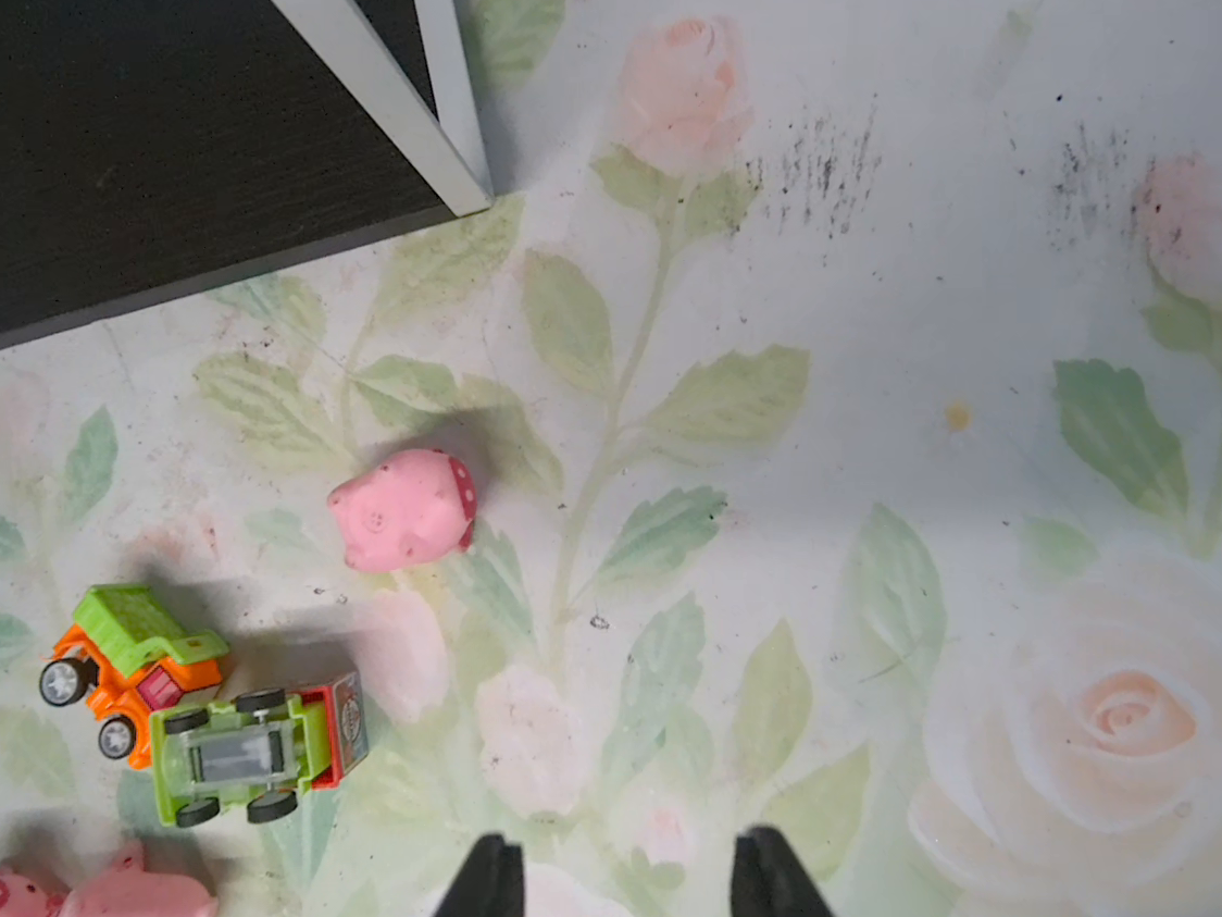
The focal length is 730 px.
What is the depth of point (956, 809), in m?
0.218
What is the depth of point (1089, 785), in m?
0.215
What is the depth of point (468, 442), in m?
0.239
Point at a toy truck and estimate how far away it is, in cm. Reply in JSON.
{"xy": [132, 660], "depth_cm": 21.8}
